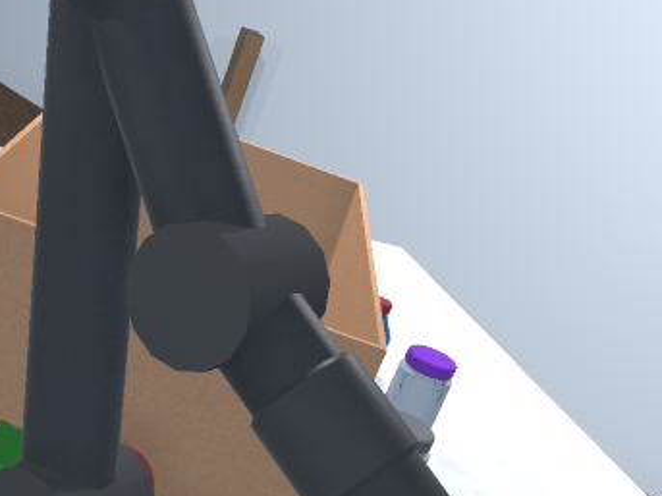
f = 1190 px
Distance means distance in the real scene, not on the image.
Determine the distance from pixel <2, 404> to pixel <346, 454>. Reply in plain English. The straight-line distance between pixel <2, 404> and pixel <346, 454> is 52.6 centimeters.
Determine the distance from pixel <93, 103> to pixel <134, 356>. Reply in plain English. The straight-line distance between pixel <93, 103> and pixel <134, 356> is 38.8 centimeters.
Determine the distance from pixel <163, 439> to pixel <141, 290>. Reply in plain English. The straight-line distance between pixel <163, 439> and pixel <141, 290> is 43.4 centimeters.
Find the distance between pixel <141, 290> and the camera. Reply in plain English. The depth of pixel <141, 290> is 66.1 centimeters.
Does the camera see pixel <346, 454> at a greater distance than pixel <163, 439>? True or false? False
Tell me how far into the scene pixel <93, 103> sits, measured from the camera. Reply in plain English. The camera's distance to pixel <93, 103> comes out to 70.0 centimeters.
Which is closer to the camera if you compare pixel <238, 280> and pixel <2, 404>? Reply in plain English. Of pixel <238, 280> and pixel <2, 404>, the lower depth value goes to pixel <238, 280>.
